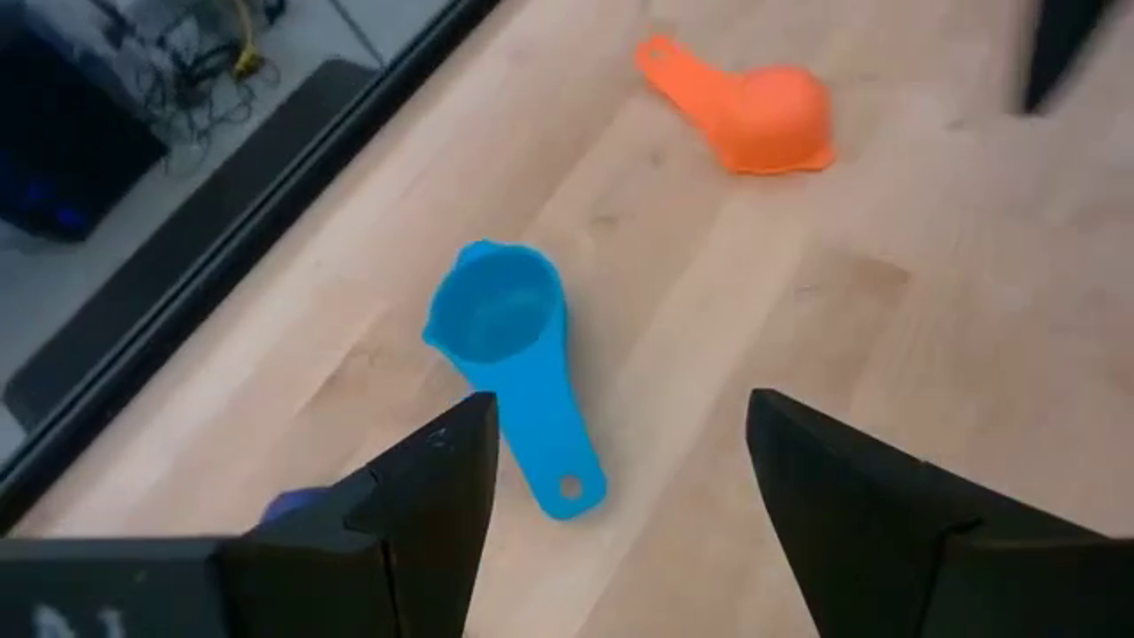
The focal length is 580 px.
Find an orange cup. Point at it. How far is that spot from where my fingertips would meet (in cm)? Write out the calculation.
Where the fingertips would meet: at (624, 424), depth ≈ 11.0 cm
Orange cup: at (762, 116), depth ≈ 29.2 cm
Ahead = object depth - fingertip depth = 29.2 - 11.0 = 18.2 cm
Right of the fingertips ≈ 8.7 cm
Down from the fingertips ≈ -12.5 cm
Total distance = sqrt(ahead^2 + right^2 + down^2) = sqrt(18.2^2 + 8.7^2 + (-12.5)^2) = 23.7 cm
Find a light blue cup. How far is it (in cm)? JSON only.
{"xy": [505, 337], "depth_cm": 29.4}
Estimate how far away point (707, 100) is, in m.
0.323
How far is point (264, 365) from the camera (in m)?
0.331
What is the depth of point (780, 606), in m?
0.211
